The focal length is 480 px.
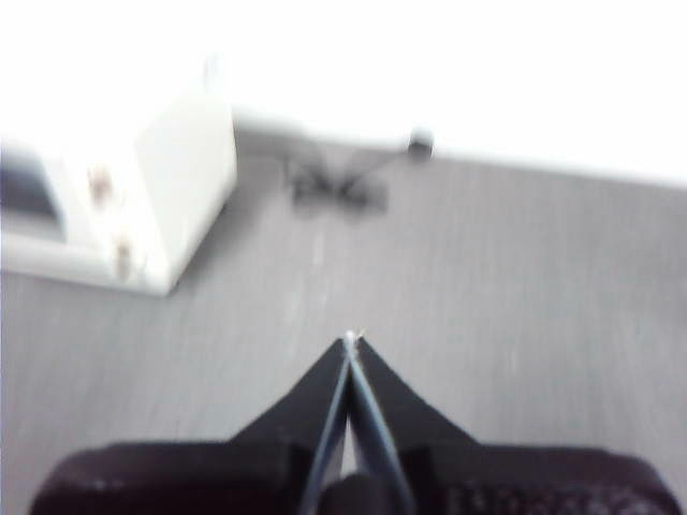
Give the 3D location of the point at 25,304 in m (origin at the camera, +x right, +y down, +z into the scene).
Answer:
(-0.343, 0.051, 0.510)

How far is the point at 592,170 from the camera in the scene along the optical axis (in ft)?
2.418

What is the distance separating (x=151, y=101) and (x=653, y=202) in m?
0.674

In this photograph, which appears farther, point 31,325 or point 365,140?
point 365,140

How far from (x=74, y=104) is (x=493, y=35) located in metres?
0.499

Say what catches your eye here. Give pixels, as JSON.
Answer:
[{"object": "blurred cord", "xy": [344, 182]}]

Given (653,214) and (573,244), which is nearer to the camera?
(573,244)

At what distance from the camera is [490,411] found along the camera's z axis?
17.77 inches

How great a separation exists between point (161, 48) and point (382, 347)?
14.46 inches

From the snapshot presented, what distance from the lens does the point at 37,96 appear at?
0.403m

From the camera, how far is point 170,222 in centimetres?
47.5

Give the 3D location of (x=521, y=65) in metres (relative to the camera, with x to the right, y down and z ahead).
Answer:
(0.226, -0.255, 0.651)

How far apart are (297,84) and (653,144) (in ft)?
1.717

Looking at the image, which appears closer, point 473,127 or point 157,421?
point 157,421

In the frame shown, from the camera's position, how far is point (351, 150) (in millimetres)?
753

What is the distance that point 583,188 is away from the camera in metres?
0.718

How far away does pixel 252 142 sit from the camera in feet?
2.465

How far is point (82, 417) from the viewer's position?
42.6cm
